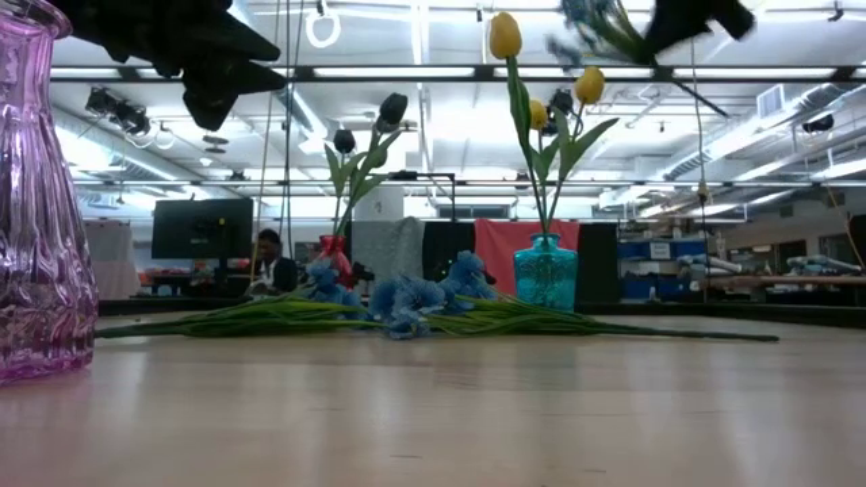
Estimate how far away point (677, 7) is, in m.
0.461
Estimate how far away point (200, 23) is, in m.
0.347
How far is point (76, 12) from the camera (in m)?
0.350
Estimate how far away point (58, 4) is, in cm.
34.9
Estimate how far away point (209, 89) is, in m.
0.387
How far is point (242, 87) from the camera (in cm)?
38.6
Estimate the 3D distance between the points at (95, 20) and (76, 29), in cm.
3.2
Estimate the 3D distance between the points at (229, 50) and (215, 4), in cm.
3.7
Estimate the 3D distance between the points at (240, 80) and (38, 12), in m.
0.158
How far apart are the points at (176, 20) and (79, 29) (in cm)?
10.4
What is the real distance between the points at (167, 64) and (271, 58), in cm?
9.8
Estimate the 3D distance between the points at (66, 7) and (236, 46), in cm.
13.9
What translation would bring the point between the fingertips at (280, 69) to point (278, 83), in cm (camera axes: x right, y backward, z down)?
-0.7, -1.3, 0.7
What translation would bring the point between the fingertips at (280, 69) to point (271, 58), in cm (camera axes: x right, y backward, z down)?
-0.1, 1.8, -0.2
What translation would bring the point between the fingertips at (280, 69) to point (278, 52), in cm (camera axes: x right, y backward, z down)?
0.4, 1.7, -0.8
